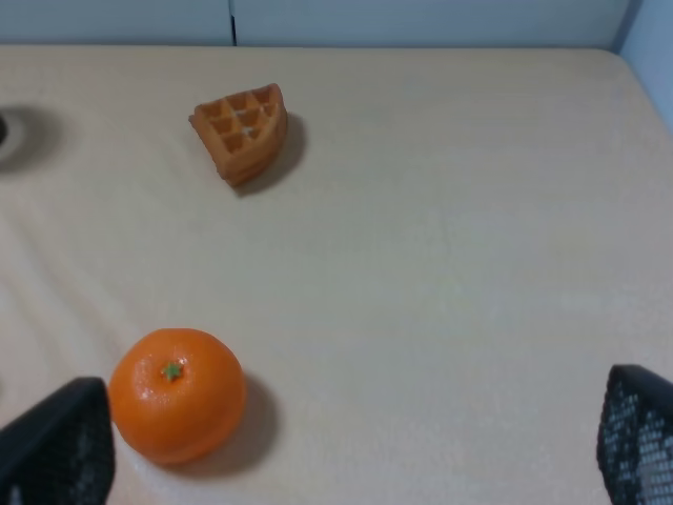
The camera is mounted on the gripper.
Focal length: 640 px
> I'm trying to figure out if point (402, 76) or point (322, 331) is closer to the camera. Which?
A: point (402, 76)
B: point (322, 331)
B: point (322, 331)
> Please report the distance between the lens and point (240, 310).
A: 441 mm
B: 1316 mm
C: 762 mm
A: 441 mm
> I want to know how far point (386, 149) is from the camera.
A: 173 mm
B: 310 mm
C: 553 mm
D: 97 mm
C: 553 mm
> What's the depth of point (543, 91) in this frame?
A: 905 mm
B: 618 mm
B: 618 mm
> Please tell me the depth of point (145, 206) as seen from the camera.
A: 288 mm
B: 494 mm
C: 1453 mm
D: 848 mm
B: 494 mm
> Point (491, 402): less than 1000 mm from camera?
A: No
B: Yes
B: Yes
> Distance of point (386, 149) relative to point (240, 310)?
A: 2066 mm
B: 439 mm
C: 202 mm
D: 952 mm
C: 202 mm
